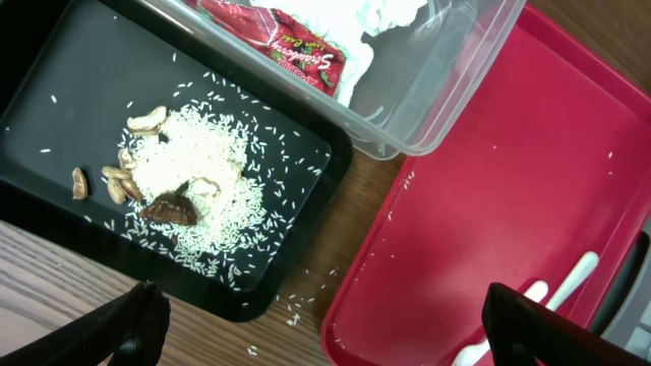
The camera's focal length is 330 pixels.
Question: Estimate depth: the spot at (52, 162). In cm, please. No need to be exact. Reply in plain English.
Answer: The image puts the spot at (52, 162) at a depth of 27 centimeters.

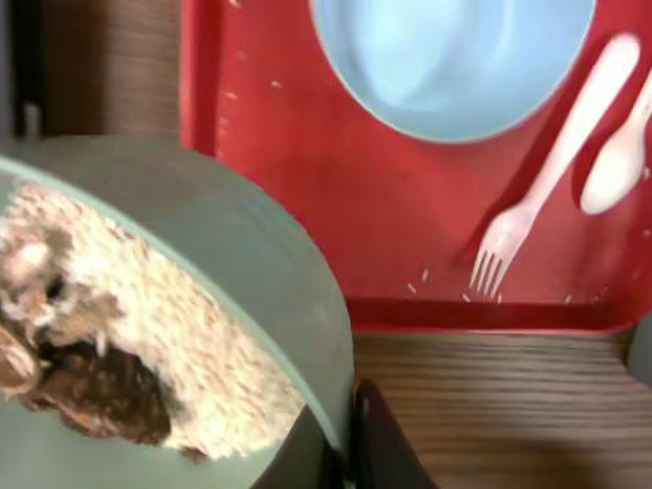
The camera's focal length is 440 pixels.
Question: Estimate depth: the spot at (515, 382). In cm, please. No need to be exact. Reply in plain English.
Answer: The image puts the spot at (515, 382) at a depth of 29 centimeters.

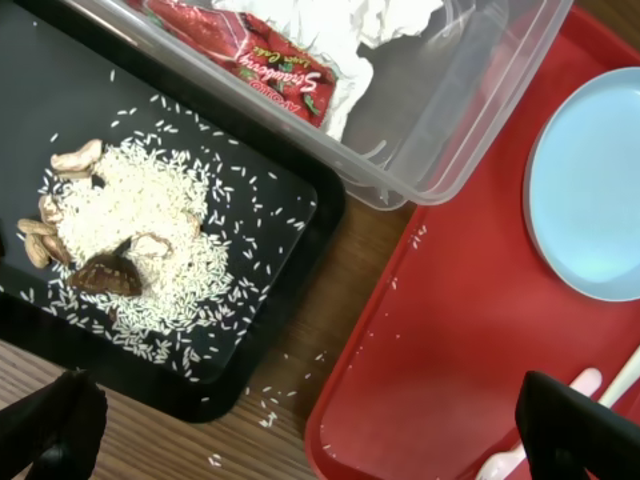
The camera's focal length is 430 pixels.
Question: Estimate depth: the spot at (556, 28). In cm, please. No need to be exact. Reply in plain English.
Answer: The image puts the spot at (556, 28) at a depth of 23 centimeters.

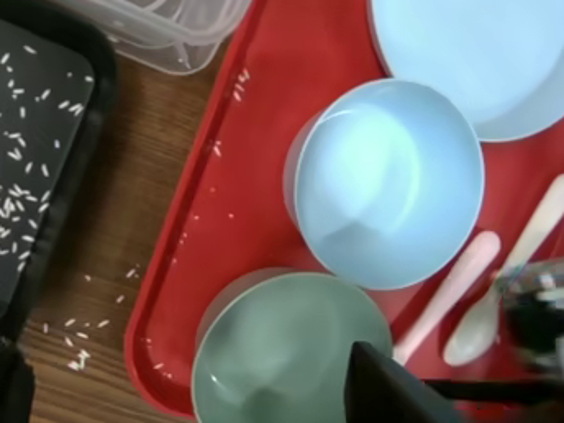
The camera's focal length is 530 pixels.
Question: Estimate depth: the spot at (495, 204). In cm, please. No need to be exact. Reply in plain English.
Answer: The image puts the spot at (495, 204) at a depth of 40 centimeters.

